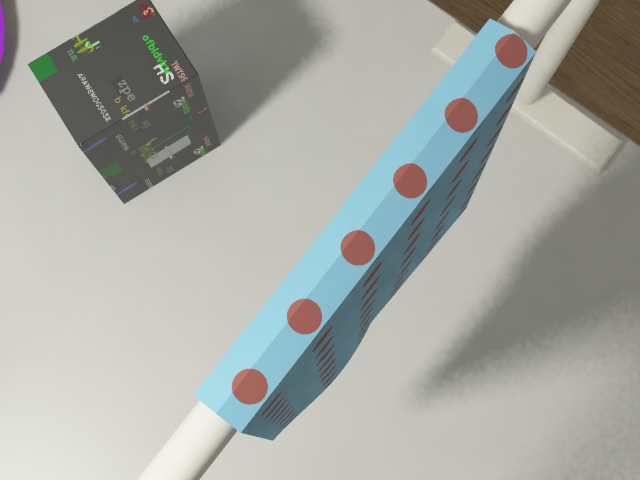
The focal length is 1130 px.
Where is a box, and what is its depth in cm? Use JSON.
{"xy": [129, 99], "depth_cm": 70.3}
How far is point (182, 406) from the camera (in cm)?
83.5
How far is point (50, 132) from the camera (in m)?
0.873
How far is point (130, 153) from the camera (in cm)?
76.6
